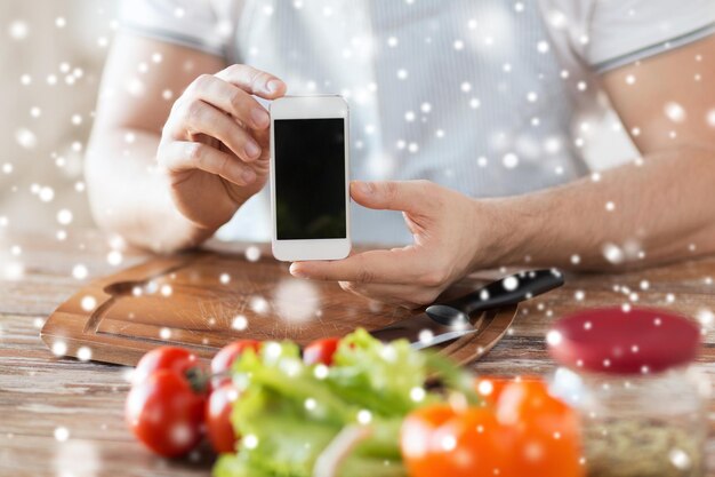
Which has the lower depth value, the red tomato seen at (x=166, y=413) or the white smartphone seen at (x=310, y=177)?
The nearer one is the red tomato.
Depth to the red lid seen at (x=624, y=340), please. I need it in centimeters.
Looks like 79 centimeters.
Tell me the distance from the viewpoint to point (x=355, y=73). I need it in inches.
Roughly 57 inches from the viewpoint.
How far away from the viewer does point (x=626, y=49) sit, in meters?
Point (x=626, y=49) sits about 1.35 meters away.
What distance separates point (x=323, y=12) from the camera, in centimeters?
Somewhere near 144 centimeters.
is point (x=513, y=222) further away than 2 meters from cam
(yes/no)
no
